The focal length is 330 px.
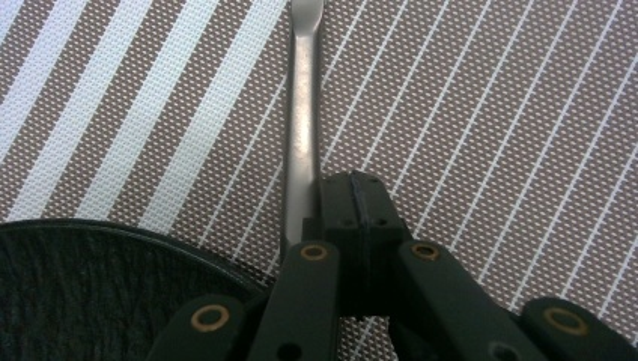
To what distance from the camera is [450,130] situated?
0.368 ft

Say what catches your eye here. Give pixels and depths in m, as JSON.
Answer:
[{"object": "flat metal utensil", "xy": [303, 113], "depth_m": 0.110}, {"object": "black textured bowl", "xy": [91, 286], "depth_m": 0.096}, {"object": "brown-and-white striped placemat", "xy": [489, 113], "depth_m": 0.112}]

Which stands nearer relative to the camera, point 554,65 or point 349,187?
point 349,187

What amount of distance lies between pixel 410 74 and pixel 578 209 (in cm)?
7.3

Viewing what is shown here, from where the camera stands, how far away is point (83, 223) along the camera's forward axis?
0.092 metres

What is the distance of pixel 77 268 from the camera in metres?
0.095

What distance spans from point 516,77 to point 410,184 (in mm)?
52

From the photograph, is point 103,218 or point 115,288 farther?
point 103,218

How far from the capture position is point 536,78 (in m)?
0.112

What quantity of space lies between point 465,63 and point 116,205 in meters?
0.133

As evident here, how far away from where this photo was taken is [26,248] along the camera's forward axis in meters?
0.095

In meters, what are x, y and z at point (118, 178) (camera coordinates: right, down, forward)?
(-0.072, -0.001, 0.117)

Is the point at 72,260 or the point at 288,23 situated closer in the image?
the point at 72,260

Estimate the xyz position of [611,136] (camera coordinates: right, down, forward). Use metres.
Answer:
(0.100, -0.015, 0.110)

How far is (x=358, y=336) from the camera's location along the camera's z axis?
111 millimetres

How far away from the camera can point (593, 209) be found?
110 millimetres

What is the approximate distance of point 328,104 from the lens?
11.4 cm

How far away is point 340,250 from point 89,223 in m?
0.072
